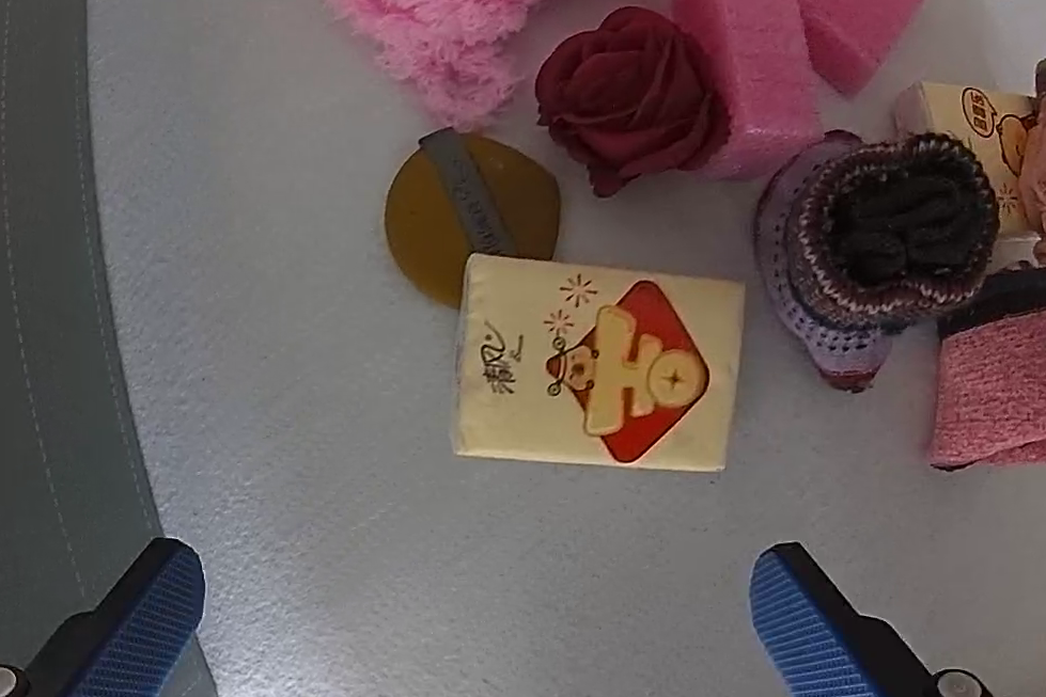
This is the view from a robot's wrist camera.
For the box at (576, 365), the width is 5.3 cm.
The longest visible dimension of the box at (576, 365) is 7.8 cm.
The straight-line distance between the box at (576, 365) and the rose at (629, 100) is 7.3 cm.
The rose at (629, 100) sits 16.4 cm from the camera.
